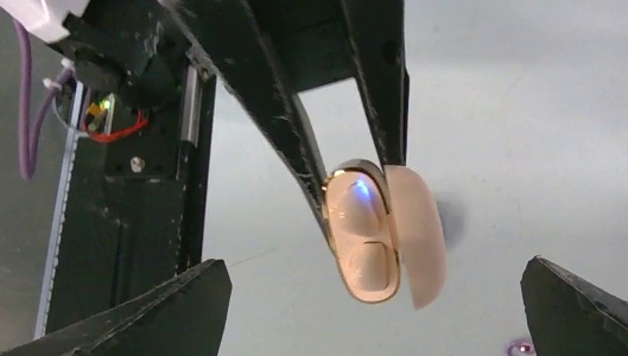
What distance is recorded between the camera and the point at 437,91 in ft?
1.748

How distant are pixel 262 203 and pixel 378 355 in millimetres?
185

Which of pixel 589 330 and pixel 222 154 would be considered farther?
pixel 222 154

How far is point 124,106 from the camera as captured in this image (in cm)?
55.0

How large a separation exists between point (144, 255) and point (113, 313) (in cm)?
43.0

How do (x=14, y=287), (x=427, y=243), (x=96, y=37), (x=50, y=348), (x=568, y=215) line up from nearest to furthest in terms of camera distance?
(x=50, y=348) < (x=427, y=243) < (x=96, y=37) < (x=568, y=215) < (x=14, y=287)

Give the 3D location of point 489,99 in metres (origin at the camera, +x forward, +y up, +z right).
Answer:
(0.523, 0.083, 0.184)

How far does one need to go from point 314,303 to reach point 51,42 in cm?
30.8

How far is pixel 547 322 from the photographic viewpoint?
0.121m

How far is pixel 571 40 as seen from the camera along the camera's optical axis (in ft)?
1.749

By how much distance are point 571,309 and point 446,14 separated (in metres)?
0.510

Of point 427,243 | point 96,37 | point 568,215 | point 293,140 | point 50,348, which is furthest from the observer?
point 568,215

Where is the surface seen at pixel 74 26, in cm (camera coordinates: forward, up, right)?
(41.8, 11.4, -18.0)

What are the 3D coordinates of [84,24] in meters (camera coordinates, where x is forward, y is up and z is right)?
(0.424, 0.118, -0.174)

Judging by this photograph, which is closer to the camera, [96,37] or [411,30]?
[96,37]

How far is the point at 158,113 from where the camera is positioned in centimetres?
55.1

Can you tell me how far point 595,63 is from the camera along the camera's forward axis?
0.521 m

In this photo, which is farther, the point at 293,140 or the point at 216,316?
the point at 293,140

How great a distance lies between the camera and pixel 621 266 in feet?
1.476

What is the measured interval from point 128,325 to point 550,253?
0.452 metres

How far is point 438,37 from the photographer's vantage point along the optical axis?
1.817 feet

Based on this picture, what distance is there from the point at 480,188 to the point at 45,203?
435 mm

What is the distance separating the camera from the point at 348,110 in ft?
1.764
